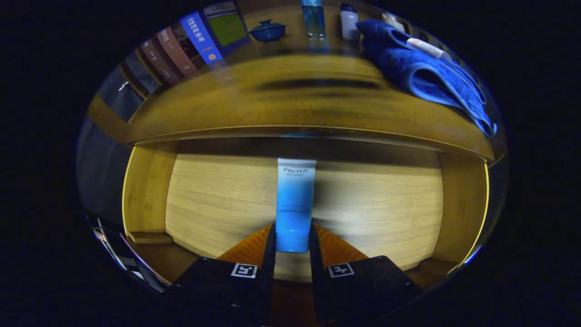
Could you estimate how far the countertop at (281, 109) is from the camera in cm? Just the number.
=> 7.8
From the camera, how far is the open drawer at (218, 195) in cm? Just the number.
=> 19.7
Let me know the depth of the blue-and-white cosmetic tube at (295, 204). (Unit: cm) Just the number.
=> 12.7
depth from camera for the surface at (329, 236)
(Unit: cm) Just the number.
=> 11.0
